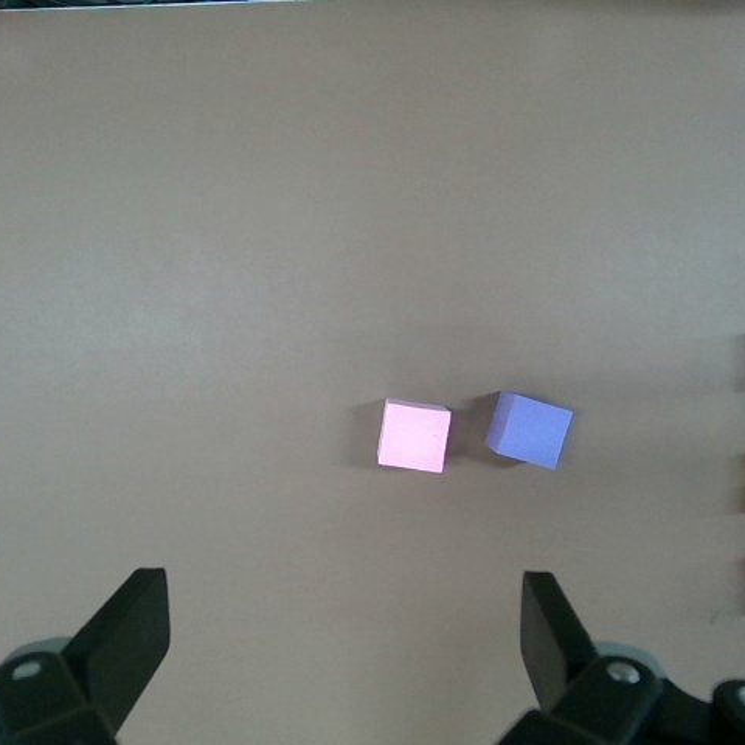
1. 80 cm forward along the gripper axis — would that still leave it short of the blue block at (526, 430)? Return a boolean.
false
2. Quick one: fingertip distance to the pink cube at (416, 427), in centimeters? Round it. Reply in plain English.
42 cm in a straight line.
